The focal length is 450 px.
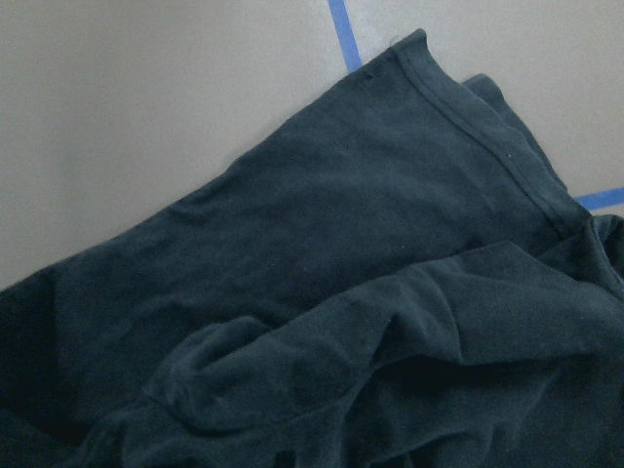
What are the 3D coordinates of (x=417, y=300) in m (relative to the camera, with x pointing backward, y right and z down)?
(-0.196, 0.045, 0.030)

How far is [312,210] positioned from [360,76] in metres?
0.090

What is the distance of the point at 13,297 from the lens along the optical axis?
0.219 meters

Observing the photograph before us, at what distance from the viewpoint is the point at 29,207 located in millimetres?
250

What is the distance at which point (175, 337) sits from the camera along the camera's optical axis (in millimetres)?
225

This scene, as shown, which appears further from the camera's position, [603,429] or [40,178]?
[40,178]

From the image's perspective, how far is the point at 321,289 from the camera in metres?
0.236

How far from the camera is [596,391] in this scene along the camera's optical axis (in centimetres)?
22.7

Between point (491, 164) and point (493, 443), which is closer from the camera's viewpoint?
point (493, 443)

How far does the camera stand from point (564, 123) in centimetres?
28.1

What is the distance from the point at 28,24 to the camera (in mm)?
273

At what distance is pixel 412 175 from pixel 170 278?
0.475ft

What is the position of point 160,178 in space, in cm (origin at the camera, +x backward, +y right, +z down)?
(-25.8, -8.7, -3.1)

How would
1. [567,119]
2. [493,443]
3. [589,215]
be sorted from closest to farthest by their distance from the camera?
[493,443] → [589,215] → [567,119]

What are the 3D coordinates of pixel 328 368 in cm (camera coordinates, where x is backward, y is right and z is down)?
(-17.0, 0.6, 5.1)

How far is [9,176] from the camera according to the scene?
0.828ft

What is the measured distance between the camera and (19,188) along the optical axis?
0.825ft

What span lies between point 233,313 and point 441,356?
103 millimetres

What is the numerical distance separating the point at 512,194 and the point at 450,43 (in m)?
0.108

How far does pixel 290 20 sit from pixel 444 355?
220mm

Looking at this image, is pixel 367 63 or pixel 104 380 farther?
pixel 367 63

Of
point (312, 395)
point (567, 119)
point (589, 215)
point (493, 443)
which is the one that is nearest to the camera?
point (312, 395)
